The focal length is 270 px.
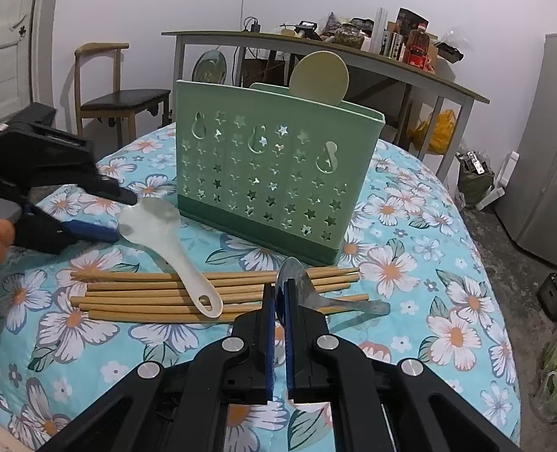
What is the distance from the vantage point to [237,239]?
260mm

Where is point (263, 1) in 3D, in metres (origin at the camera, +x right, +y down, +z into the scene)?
(-0.123, -1.874, 1.695)

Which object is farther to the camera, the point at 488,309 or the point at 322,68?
the point at 488,309

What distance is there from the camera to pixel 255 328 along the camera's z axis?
9.0 cm

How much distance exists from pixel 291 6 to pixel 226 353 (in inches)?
94.02

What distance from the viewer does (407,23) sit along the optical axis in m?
1.159

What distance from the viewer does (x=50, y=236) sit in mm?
193

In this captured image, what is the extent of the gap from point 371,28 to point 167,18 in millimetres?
1369

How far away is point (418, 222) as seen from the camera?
0.328m

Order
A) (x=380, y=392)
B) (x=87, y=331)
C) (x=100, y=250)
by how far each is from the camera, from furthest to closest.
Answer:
(x=100, y=250)
(x=87, y=331)
(x=380, y=392)

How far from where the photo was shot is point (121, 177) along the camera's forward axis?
1.033ft

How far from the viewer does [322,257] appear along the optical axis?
0.250 meters

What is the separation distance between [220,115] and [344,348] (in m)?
0.202

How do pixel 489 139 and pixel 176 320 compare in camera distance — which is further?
pixel 489 139

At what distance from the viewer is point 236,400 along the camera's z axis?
65mm

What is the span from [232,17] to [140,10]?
39.96 inches

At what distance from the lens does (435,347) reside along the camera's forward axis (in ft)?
0.605

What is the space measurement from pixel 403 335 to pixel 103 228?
286mm

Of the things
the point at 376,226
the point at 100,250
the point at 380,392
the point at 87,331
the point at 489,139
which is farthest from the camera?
the point at 489,139

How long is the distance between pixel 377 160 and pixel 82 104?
1402 mm

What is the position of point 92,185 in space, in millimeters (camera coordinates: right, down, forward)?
(-155, -33, 187)

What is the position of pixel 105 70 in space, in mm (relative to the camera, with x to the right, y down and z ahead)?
(-927, -830, 1064)

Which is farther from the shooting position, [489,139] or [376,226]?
[489,139]
